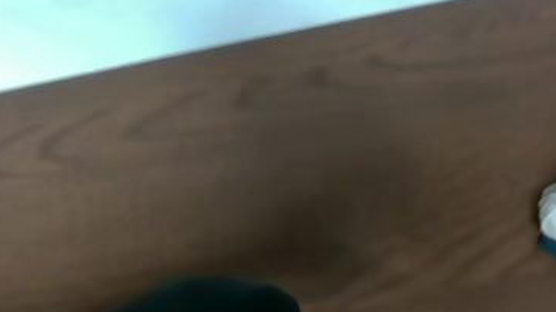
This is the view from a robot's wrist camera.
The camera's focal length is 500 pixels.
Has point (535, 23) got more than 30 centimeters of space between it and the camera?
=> Yep.
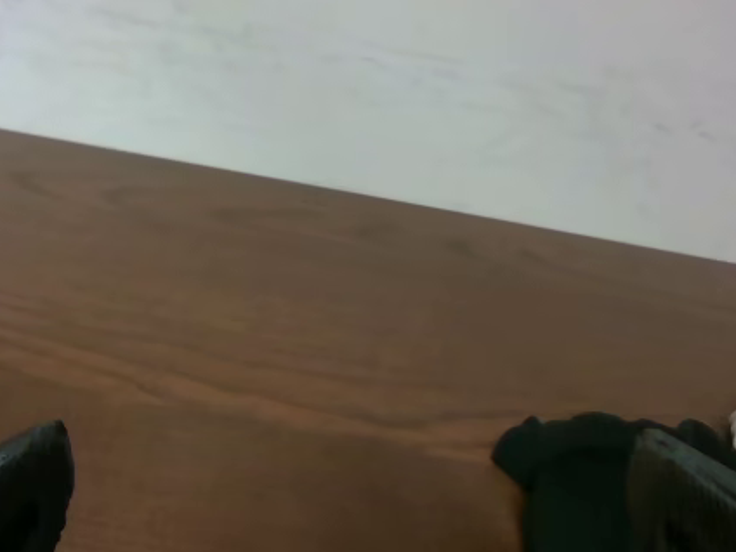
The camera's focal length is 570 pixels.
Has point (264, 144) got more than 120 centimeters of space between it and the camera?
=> Nope.
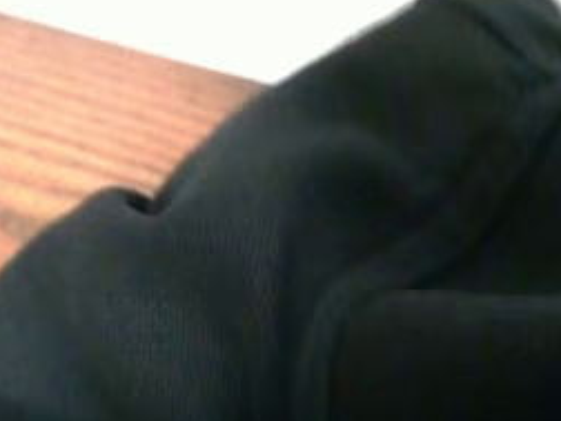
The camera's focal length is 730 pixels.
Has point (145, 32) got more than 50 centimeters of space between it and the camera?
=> Nope.
